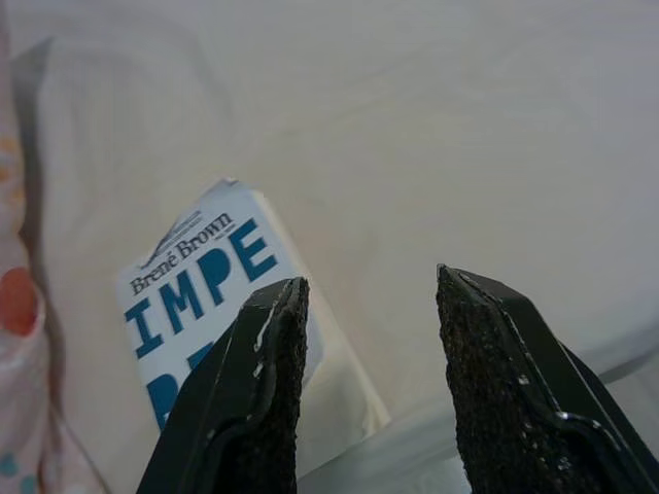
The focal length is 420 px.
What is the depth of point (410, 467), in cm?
28.3
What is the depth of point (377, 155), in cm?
33.4
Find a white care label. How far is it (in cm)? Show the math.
Position in the image: (183, 292)
Edges: (136, 356), (268, 209)
Size in the image = sqrt((268 - 136)^2 + (356 - 209)^2) = 198 px
True size ≈ 14.2 cm
Depth = focal length * true size / size in the image = 420 * 14.2 / 198 = 30.1 cm
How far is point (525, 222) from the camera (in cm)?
29.4
